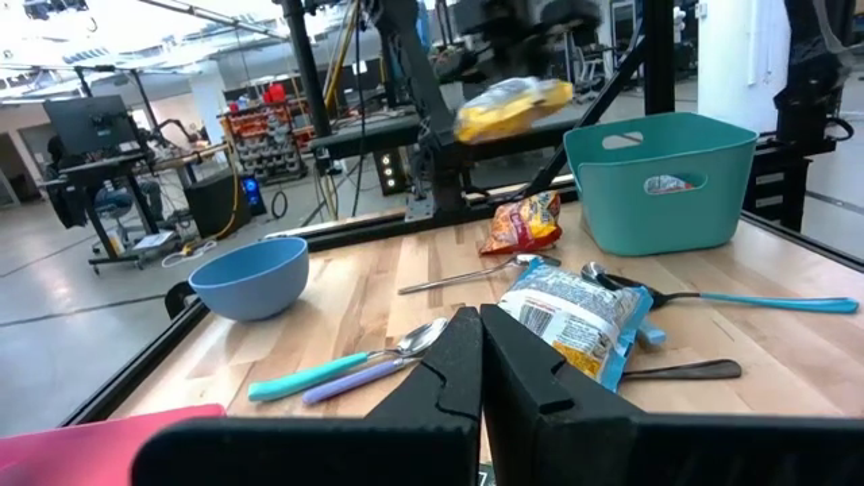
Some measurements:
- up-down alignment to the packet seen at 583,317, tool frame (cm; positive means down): 10.5
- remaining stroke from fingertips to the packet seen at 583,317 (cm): 19.2
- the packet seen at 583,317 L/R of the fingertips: right
